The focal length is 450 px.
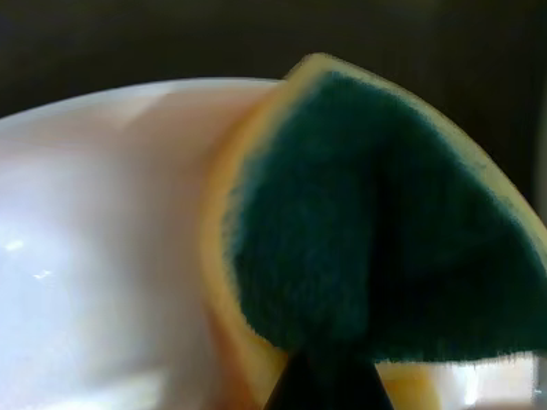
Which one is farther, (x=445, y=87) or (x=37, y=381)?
(x=445, y=87)

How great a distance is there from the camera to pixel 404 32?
0.117 metres

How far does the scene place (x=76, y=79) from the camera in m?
0.088

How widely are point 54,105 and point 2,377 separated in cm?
5.4

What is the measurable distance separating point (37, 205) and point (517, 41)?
142 millimetres

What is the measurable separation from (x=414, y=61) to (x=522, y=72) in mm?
49

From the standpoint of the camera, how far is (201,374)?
113mm

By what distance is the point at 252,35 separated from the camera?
0.101m

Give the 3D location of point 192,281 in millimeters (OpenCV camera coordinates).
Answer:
(-18, 18, 106)

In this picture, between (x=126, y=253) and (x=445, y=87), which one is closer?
(x=126, y=253)

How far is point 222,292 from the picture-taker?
10.5 cm

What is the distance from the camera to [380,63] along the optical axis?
116 mm

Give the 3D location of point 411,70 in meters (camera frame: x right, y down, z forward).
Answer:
(0.038, -0.037, 0.120)

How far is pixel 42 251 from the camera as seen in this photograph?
93 millimetres

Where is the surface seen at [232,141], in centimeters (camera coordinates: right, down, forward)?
(-0.9, -1.4, 10.1)

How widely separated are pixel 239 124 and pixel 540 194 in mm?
114

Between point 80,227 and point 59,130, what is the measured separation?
20 millimetres

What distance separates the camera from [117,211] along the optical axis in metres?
0.098

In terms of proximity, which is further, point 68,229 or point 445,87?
point 445,87

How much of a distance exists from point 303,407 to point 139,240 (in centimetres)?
5.3

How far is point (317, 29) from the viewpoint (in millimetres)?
107
